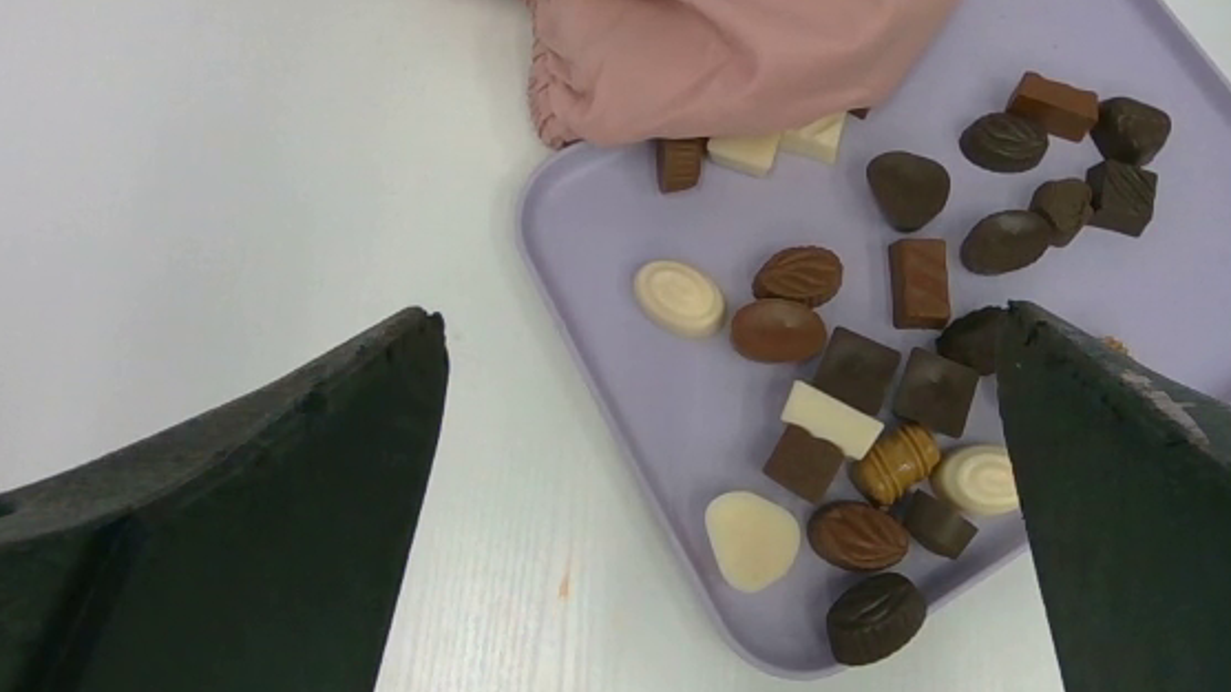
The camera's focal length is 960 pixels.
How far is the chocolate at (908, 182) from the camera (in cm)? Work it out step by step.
Physical size ≈ 3.2 cm
Opposite edges: (893, 151), (929, 223)
Size in pixels = √((929 - 893)² + (223 - 151)²) = 80 px
Depth = focal length · physical size / size in pixels = 960 · 3.2 / 80 = 38.4 cm
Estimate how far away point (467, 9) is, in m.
0.424
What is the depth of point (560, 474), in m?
0.355
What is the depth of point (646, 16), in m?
0.363
